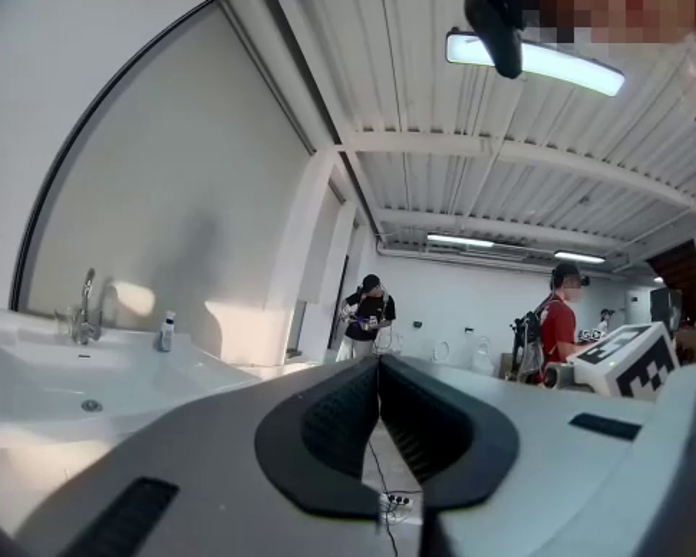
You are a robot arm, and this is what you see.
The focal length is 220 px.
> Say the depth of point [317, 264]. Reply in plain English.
Close to 2.45 m.
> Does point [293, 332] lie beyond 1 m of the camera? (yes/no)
Yes.
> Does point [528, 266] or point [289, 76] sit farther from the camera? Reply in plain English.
My answer is point [528, 266].
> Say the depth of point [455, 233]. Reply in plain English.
3.26 m or so.
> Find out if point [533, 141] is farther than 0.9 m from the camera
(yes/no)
Yes.
